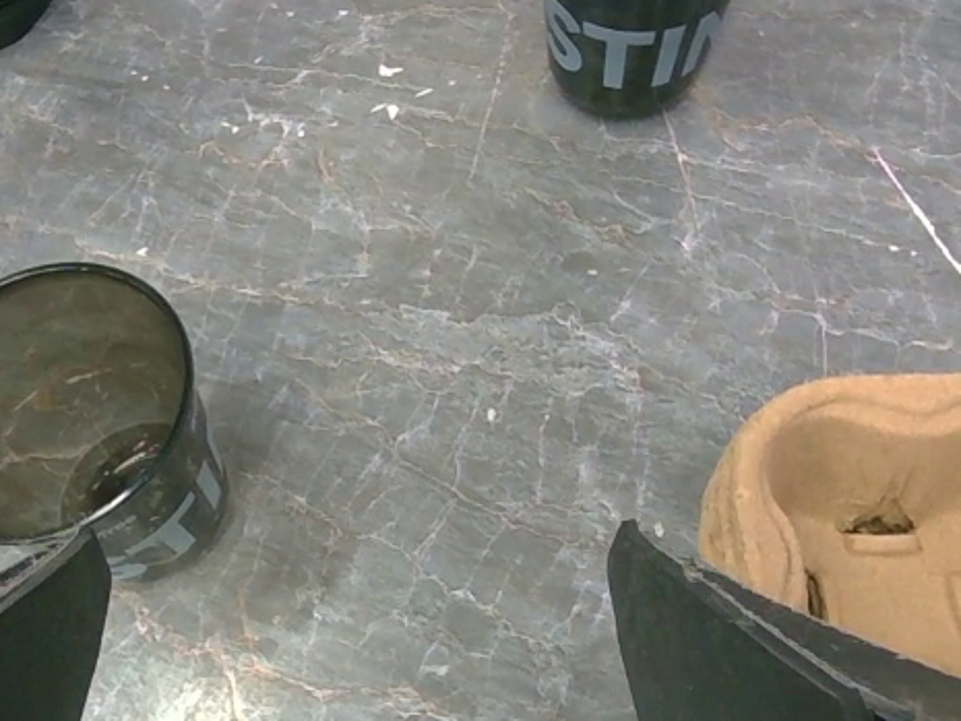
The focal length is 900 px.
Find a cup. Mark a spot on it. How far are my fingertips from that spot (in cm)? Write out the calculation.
Where the fingertips would meet: pixel (356, 550), depth ≈ 15.0 cm
Cup: pixel (635, 1), depth ≈ 31.5 cm
Forward = object depth - fingertip depth = 31.5 - 15.0 = 16.5 cm
Right of the fingertips ≈ 9.7 cm
Down from the fingertips ≈ -17.6 cm
Total distance = √(forward² + right² + down²) = √(16.5² + 9.7² + (-17.6)²) = 26.0 cm
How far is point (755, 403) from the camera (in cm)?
32.4
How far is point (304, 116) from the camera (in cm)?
40.7
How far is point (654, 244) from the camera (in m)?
0.357
